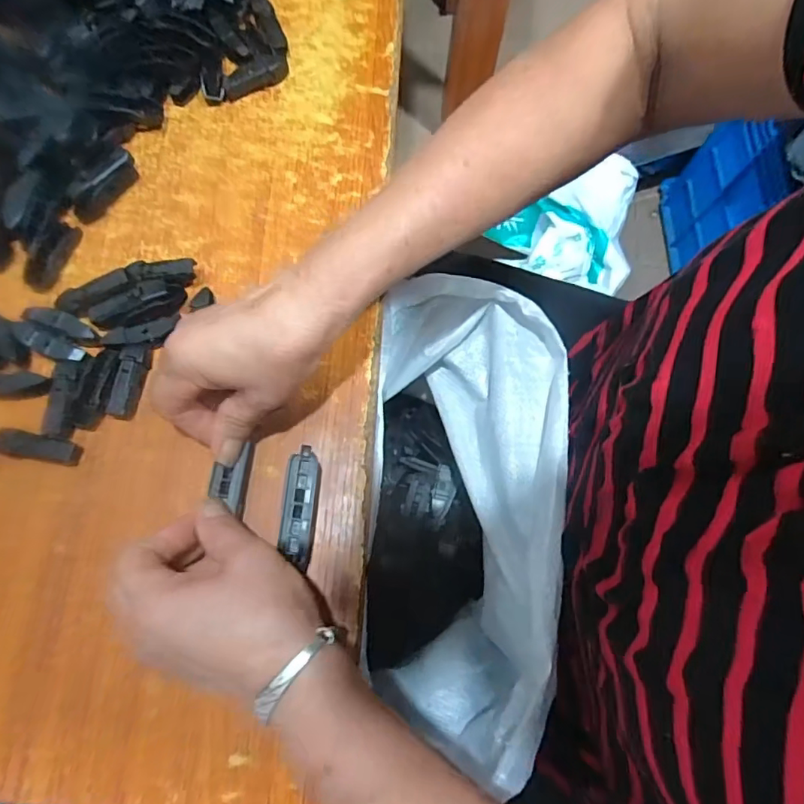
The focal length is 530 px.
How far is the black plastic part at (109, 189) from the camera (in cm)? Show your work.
Edge pixels: (131, 155), (74, 213)
Physical span ≈ 5.9 cm
Span in the image = √((131 − 74)² + (213 − 155)²) = 81 px
Depth = focal length × physical span ÷ span in the image = 530 × 5.9 ÷ 81 = 38.6 cm
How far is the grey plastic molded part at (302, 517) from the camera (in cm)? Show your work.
Edge pixels: (307, 445), (292, 564)
Physical span ≈ 7.4 cm
Span in the image = √((307 − 292)² + (564 − 445)²) = 120 px
Depth = focal length × physical span ÷ span in the image = 530 × 7.4 ÷ 120 = 32.7 cm
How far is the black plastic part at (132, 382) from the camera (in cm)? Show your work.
Edge pixels: (138, 344), (121, 419)
Physical span ≈ 5.0 cm
Span in the image = √((138 − 121)² + (419 − 344)²) = 77 px
Depth = focal length × physical span ÷ span in the image = 530 × 5.0 ÷ 77 = 34.4 cm
